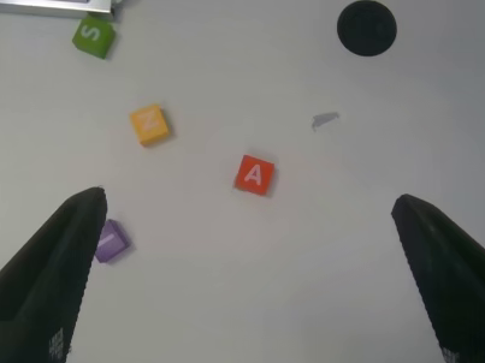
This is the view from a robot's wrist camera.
If the green tile at <94, 36> slid sideways at a constant speed, which way, right or left, would get it out of the photo sooner?
(a) left
(b) right
a

If arms enter from the left and right edges of the photo and the nearer arm always does the grasp, should the left arm take the yellow tile at <147, 119>?
(a) yes
(b) no
a

